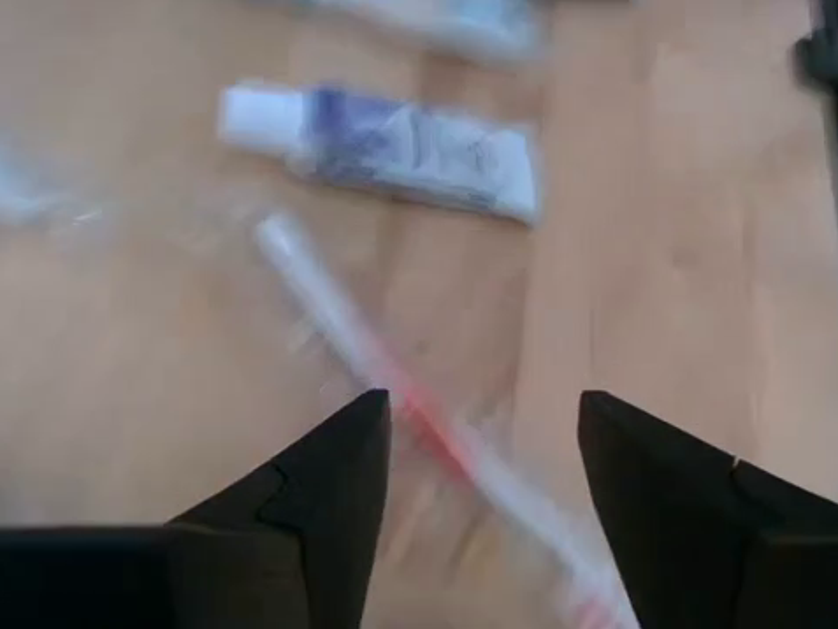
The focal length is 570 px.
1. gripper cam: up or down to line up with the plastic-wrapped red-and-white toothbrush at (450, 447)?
down
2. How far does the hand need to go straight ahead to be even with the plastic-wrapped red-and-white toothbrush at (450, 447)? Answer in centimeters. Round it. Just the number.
4
